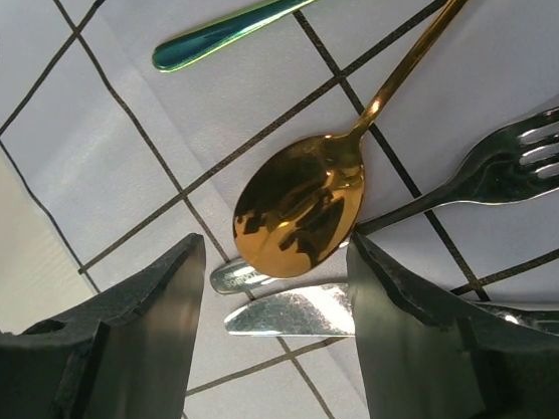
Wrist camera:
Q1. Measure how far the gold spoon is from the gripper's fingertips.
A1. 1.5 centimeters

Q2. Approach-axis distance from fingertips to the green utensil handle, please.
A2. 5.9 centimeters

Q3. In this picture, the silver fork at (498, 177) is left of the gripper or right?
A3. right

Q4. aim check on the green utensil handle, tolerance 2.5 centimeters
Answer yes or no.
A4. no

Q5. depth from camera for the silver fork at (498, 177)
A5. 13.0 centimeters

